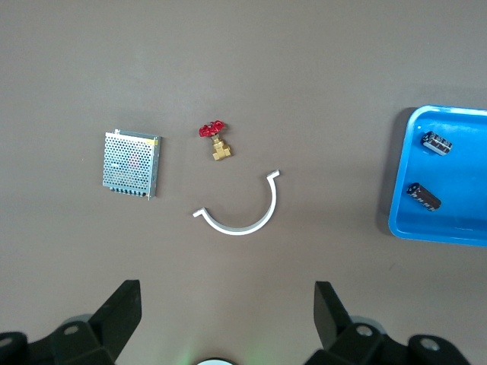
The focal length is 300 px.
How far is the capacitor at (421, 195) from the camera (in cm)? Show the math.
True size ≈ 7.1 cm
Edge pixels: (409, 185), (438, 208)
Size in the image = √((438 − 409)² + (208 − 185)²) = 37 px
Distance = focal length × true size / size in the image = 300 × 7.1 / 37 = 57.6 cm
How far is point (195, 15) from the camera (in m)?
0.561
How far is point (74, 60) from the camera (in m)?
0.589
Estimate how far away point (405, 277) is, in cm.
64.4
